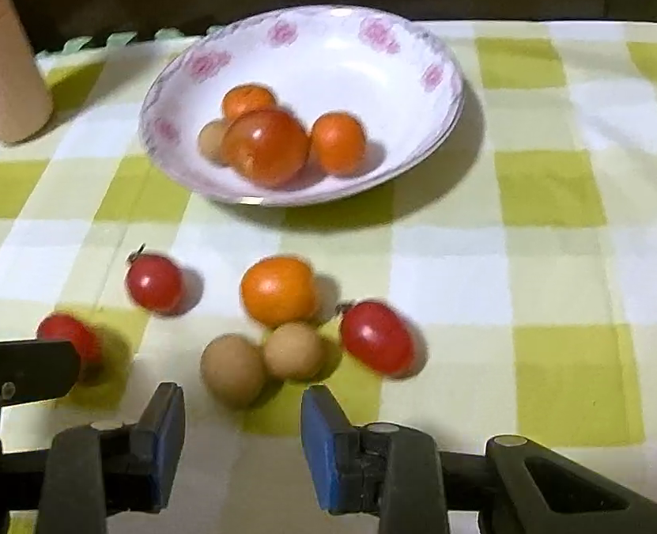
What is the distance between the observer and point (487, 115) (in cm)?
34.0

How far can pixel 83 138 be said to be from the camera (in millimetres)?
372

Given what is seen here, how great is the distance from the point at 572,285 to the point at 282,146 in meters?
0.155

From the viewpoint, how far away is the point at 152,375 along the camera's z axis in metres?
0.255

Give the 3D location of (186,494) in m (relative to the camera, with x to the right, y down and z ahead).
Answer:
(-0.055, 0.092, 0.219)

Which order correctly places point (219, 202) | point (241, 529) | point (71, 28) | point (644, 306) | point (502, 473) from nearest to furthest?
point (502, 473), point (241, 529), point (644, 306), point (219, 202), point (71, 28)

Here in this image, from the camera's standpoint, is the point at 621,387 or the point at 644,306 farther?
the point at 644,306

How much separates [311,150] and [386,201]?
5.0 centimetres

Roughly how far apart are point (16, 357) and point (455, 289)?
0.620 ft

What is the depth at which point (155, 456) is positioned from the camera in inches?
3.91

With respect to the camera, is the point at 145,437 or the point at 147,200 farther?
the point at 147,200

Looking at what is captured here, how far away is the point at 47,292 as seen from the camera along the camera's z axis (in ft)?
0.949

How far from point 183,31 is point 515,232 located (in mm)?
318

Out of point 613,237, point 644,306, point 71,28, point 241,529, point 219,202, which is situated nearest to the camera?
point 241,529

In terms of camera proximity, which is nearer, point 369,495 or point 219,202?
point 369,495

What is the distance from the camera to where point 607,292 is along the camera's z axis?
10.08 inches

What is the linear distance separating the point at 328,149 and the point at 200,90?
4.61 inches

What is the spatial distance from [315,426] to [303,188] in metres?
0.202

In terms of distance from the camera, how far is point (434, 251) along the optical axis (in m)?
0.284

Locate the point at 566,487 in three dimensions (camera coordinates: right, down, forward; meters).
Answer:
(0.037, 0.033, 0.080)

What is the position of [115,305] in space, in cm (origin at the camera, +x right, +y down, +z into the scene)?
(-10.6, 2.0, 28.1)

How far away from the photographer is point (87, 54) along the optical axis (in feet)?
1.441

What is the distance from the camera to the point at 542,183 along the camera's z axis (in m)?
0.302
